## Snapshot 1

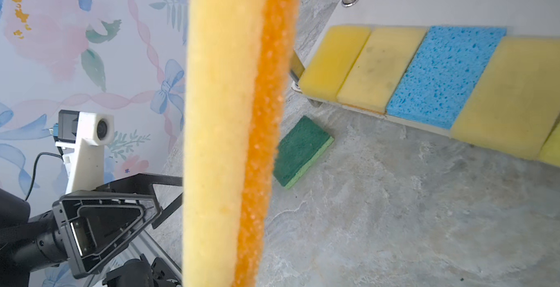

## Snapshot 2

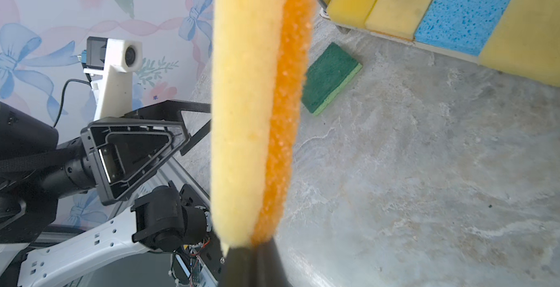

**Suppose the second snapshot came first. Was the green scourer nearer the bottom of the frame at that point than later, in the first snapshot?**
No.

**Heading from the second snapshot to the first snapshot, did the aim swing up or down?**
Up.

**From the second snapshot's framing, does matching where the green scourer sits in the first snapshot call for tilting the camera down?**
No.

